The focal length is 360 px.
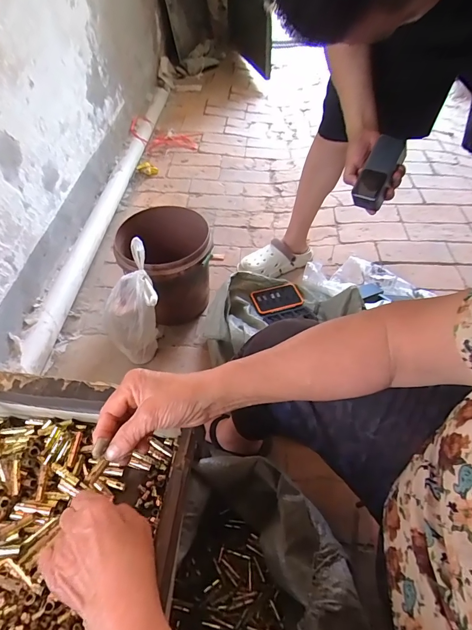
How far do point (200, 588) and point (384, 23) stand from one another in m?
0.803

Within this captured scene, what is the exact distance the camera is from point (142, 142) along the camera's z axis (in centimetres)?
172.9

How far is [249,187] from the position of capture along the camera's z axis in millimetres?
1622

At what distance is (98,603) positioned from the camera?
27.3 cm

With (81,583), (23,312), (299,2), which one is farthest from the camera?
(23,312)

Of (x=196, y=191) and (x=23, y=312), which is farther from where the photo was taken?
(x=196, y=191)

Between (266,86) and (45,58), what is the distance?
158.3 centimetres

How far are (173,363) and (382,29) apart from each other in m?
0.832

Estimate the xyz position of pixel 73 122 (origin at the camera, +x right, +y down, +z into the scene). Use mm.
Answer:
(-535, -634, 1197)

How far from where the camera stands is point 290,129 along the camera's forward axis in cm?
207.5

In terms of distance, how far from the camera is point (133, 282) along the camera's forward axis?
859 mm

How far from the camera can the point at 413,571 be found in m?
0.330

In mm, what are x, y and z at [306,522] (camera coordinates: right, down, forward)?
(111, 327, 571)

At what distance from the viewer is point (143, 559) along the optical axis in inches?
11.81

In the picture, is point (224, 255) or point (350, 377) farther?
point (224, 255)

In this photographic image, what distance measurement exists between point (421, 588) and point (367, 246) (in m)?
1.116

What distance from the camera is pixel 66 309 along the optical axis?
42.17 inches

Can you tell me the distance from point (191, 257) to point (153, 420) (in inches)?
25.33

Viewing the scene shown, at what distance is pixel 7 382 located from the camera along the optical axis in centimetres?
51.9

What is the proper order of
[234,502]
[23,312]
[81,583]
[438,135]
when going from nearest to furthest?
[81,583], [234,502], [23,312], [438,135]

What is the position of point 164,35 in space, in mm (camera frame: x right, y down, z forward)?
(-378, -1481, 1921)

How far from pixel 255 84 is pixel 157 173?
1197 millimetres

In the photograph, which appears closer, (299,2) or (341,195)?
(299,2)
